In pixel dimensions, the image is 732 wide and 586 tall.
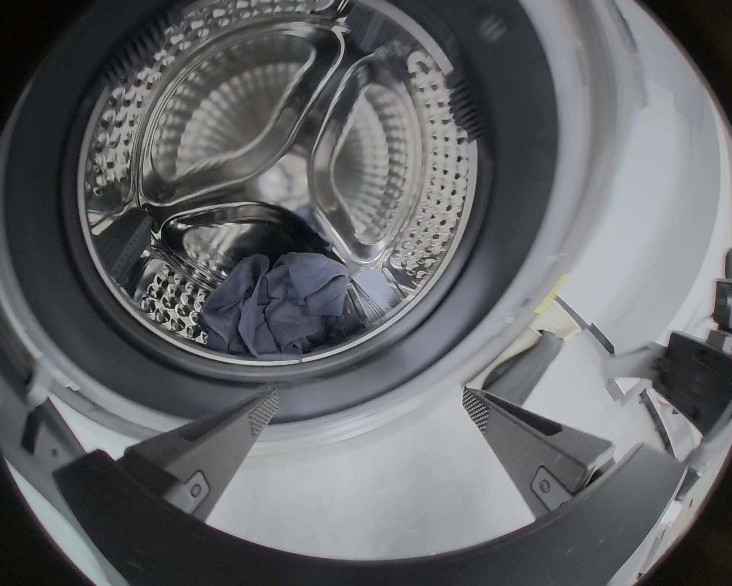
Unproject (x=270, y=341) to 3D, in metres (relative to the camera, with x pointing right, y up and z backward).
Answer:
(-0.115, -0.059, -0.221)

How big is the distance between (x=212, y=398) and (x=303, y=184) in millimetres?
308

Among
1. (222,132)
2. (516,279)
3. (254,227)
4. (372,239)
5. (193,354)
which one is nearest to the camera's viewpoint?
(516,279)

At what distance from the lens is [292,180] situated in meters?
0.274

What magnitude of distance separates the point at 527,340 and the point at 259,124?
628mm

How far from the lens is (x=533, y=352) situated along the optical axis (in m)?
0.343

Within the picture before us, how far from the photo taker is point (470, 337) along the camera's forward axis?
14.7 centimetres

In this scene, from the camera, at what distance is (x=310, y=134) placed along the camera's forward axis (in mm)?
233

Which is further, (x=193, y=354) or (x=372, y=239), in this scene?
(x=372, y=239)

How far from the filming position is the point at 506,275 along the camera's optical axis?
0.119 m

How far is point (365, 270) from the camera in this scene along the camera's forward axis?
0.429 meters

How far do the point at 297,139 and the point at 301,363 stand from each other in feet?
0.990

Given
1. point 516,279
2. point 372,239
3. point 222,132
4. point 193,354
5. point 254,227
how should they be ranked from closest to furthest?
1. point 516,279
2. point 193,354
3. point 222,132
4. point 254,227
5. point 372,239

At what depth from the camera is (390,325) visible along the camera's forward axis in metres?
0.220

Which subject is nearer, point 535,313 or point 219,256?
point 535,313

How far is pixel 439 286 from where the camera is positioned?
0.182 m

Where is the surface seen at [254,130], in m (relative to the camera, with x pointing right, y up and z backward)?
(-0.151, 0.220, -0.199)

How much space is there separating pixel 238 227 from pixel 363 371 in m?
0.308

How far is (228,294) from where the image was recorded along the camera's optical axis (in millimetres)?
205

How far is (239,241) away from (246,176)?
0.389 ft

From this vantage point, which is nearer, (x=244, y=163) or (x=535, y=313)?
(x=535, y=313)

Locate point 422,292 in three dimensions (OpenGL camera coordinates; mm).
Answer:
(60, 0, -202)

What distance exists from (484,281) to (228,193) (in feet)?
1.169
